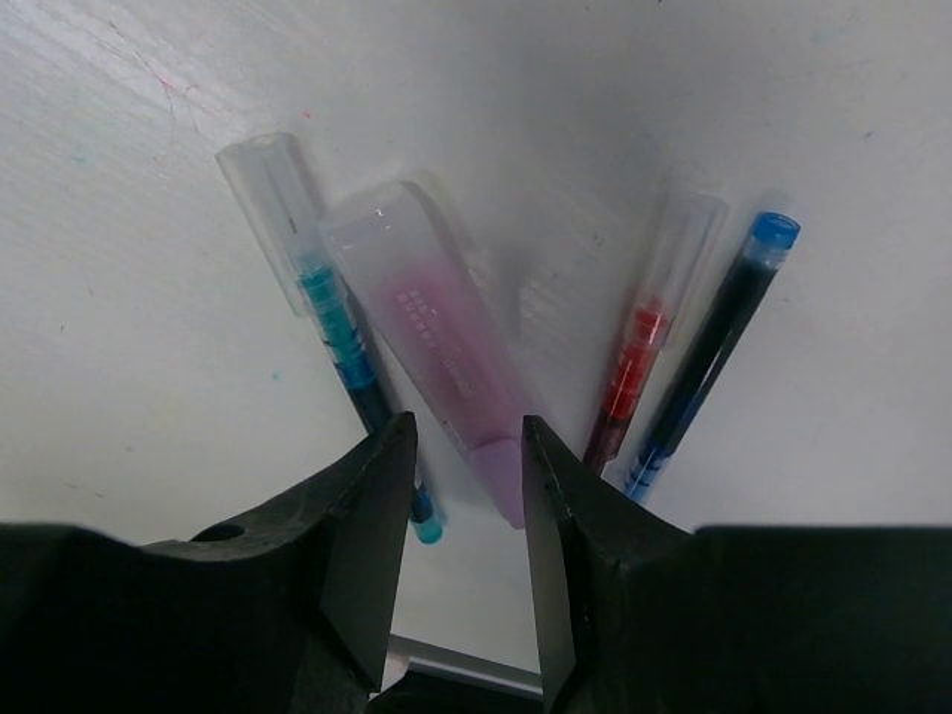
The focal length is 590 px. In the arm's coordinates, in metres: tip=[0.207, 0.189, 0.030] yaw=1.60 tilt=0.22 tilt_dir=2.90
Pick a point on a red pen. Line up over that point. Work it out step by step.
Red pen: pixel (637, 365)
Where the gripper would land: (465, 399)
Offset right in the picture ~ 0.047 m
Offset up in the picture ~ 0.007 m
Picture right, in the arm's axes = (cos(yaw), sin(yaw)) = (cos(1.60), sin(1.60)) = (-0.029, 1.000)
Picture up, in the arm's axes = (-sin(yaw), cos(yaw)) = (-1.000, -0.029)
Move = offset right * picture right + offset up * picture up = 0.047 * (-0.029, 1.000) + 0.007 * (-1.000, -0.029) = (-0.008, 0.047) m
Target = tip + move = (0.207, 0.189) + (-0.008, 0.047) = (0.199, 0.236) m
Distance to move = sqrt((-0.008)**2 + 0.047**2) = 0.048 m
Lined up before the move (within 0.02 m)? 0.048 >= 0.02, so no
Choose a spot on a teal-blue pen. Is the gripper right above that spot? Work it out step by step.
Teal-blue pen: pixel (350, 372)
Where the gripper would land: (465, 399)
Offset right in the picture ~ -0.030 m
Offset up in the picture ~ 0.009 m
Picture right, in the arm's axes = (cos(yaw), sin(yaw)) = (cos(1.60), sin(1.60)) = (-0.029, 1.000)
Picture up, in the arm's axes = (-sin(yaw), cos(yaw)) = (-1.000, -0.029)
Move = offset right * picture right + offset up * picture up = -0.030 * (-0.029, 1.000) + 0.009 * (-1.000, -0.029) = (-0.008, -0.030) m
Target = tip + move = (0.207, 0.189) + (-0.008, -0.030) = (0.199, 0.159) m
Distance to move = sqrt((-0.008)**2 + (-0.030)**2) = 0.031 m
Lined up (within 0.02 m)? 0.031 >= 0.02, so no
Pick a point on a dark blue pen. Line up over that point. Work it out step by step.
Dark blue pen: pixel (707, 350)
Where the gripper would land: (465, 399)
Offset right in the picture ~ 0.065 m
Offset up in the picture ~ 0.010 m
Picture right, in the arm's axes = (cos(yaw), sin(yaw)) = (cos(1.60), sin(1.60)) = (-0.029, 1.000)
Picture up, in the arm's axes = (-sin(yaw), cos(yaw)) = (-1.000, -0.029)
Move = offset right * picture right + offset up * picture up = 0.065 * (-0.029, 1.000) + 0.010 * (-1.000, -0.029) = (-0.012, 0.065) m
Target = tip + move = (0.207, 0.189) + (-0.012, 0.065) = (0.195, 0.254) m
Distance to move = sqrt((-0.012)**2 + 0.065**2) = 0.066 m
Lined up before the move (within 0.02 m)? 0.066 >= 0.02, so no
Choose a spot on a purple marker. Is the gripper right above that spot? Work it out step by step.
Purple marker: pixel (439, 350)
Where the gripper would land: (465, 399)
Offset right in the picture ~ -0.006 m
Offset up in the picture ~ 0.016 m
Picture right, in the arm's axes = (cos(yaw), sin(yaw)) = (cos(1.60), sin(1.60)) = (-0.029, 1.000)
Picture up, in the arm's axes = (-sin(yaw), cos(yaw)) = (-1.000, -0.029)
Move = offset right * picture right + offset up * picture up = -0.006 * (-0.029, 1.000) + 0.016 * (-1.000, -0.029) = (-0.016, -0.006) m
Target = tip + move = (0.207, 0.189) + (-0.016, -0.006) = (0.191, 0.183) m
Distance to move = sqrt((-0.016)**2 + (-0.006)**2) = 0.017 m
Lined up (within 0.02 m)? 0.017 < 0.02, so yes
